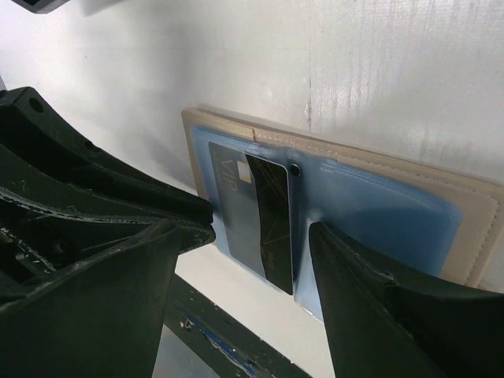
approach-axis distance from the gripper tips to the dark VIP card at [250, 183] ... 2.5 cm
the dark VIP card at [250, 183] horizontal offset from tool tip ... right by 0.3 cm
